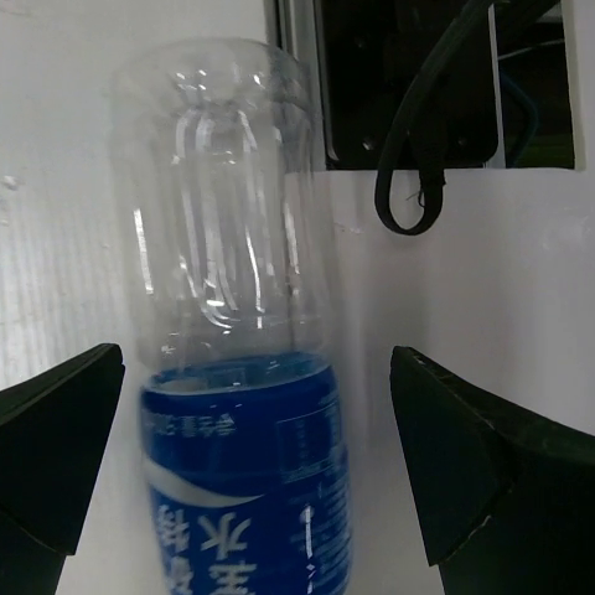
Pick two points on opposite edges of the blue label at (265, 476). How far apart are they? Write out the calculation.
True size ≈ 5.6 cm
Edges: (150, 484), (345, 472)
Apparent size = √((345 - 150)² + (484 - 472)²) = 195 px
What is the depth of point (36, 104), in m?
0.179
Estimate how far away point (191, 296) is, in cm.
18.7
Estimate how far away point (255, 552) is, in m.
0.126
